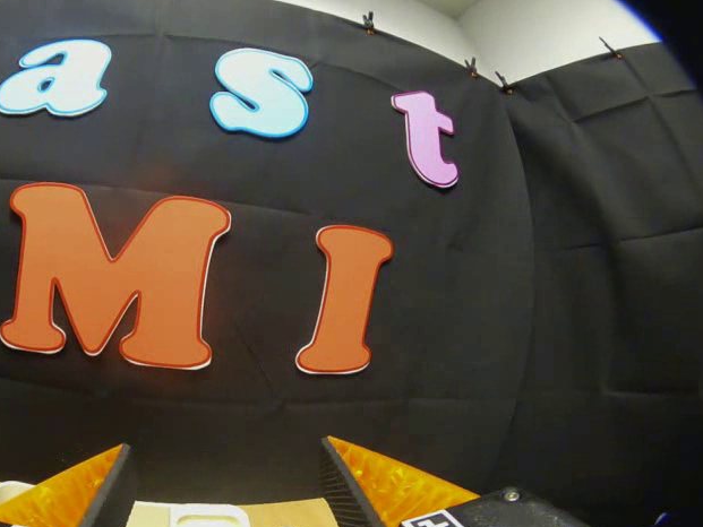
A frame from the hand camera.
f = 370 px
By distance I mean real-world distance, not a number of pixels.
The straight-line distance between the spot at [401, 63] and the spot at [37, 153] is 85 cm.
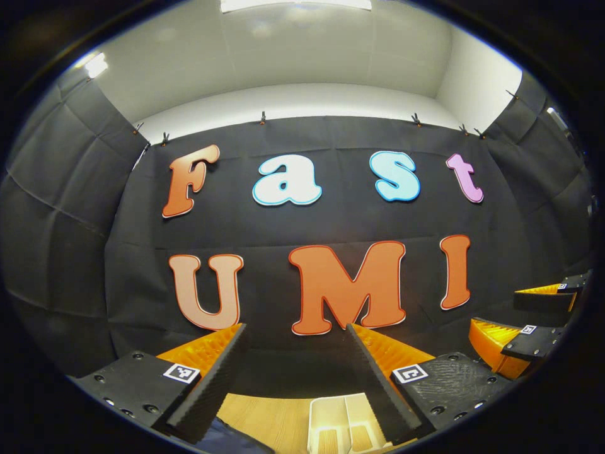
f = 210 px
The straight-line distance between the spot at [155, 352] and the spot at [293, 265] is 76 cm.
